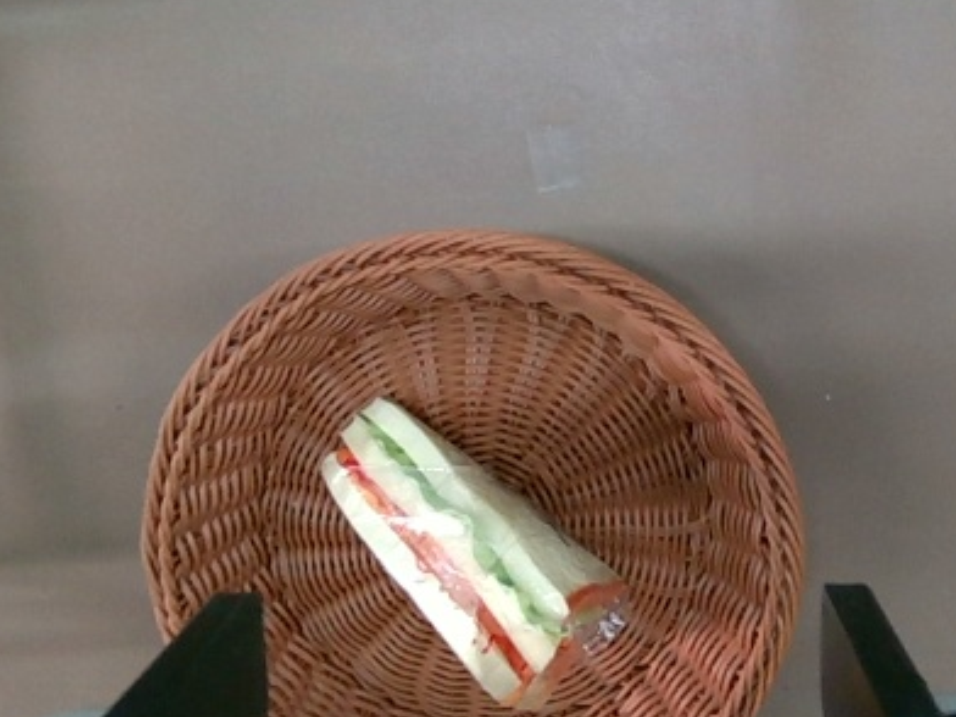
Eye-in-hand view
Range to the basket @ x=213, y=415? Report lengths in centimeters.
about 42.6 centimeters
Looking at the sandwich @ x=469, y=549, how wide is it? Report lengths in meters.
about 0.059 meters
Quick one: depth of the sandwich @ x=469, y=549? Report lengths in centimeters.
about 38.1 centimeters
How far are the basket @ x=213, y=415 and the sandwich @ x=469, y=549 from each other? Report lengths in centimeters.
about 13.8 centimeters
